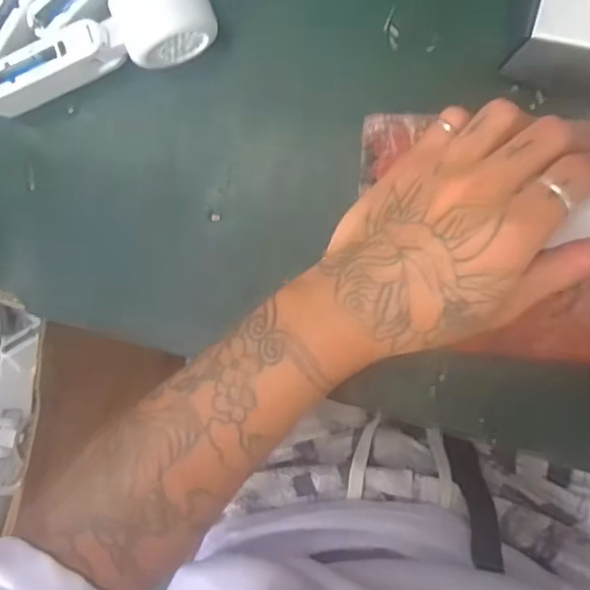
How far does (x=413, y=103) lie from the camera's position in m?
0.36

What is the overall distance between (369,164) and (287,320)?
10.0cm

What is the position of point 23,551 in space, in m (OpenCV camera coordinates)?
(-0.139, 0.126, 0.317)

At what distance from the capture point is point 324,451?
54.6 cm

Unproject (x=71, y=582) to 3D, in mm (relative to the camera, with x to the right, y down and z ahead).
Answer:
(-110, 136, 308)

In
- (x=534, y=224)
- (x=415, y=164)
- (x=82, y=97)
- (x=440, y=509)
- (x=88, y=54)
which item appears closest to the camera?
(x=534, y=224)

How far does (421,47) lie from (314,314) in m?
0.19

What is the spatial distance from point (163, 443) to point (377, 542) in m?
0.23

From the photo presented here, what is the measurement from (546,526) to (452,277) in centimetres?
33.5

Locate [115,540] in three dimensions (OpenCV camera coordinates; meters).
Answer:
(-0.093, 0.121, 0.319)

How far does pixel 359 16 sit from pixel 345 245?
6.22 inches

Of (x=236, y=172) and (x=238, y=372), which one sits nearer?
(x=238, y=372)

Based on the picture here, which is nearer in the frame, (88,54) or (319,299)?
(319,299)

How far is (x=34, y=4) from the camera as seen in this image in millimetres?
327

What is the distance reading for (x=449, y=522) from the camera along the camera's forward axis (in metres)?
0.49

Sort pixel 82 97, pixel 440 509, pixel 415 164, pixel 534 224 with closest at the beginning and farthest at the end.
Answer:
pixel 534 224
pixel 415 164
pixel 82 97
pixel 440 509

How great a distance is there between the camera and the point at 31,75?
33.2 cm

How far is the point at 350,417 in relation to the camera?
56.1 cm

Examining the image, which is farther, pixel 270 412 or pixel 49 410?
pixel 49 410

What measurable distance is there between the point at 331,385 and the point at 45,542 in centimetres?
17.0

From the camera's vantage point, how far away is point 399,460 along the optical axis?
0.54 m

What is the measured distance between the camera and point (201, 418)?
0.31 metres

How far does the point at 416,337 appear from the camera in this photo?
0.28m
